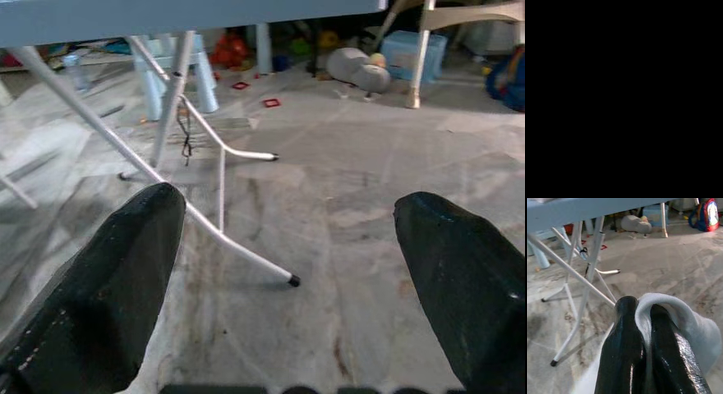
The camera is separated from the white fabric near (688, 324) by 77 mm.
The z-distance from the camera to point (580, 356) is 853 mm.
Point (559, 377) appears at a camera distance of 800 mm.
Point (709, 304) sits 1014 mm from the camera.
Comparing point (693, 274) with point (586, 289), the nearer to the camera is point (586, 289).
